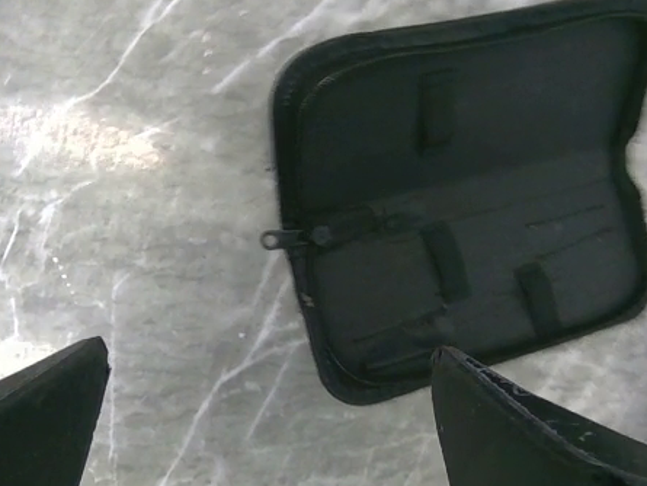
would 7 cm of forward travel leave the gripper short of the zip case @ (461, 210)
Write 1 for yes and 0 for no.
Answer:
1
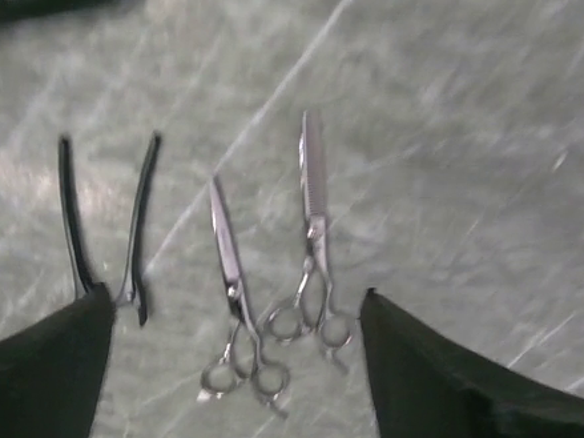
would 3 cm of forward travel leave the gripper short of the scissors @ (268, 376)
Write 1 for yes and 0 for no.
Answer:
1
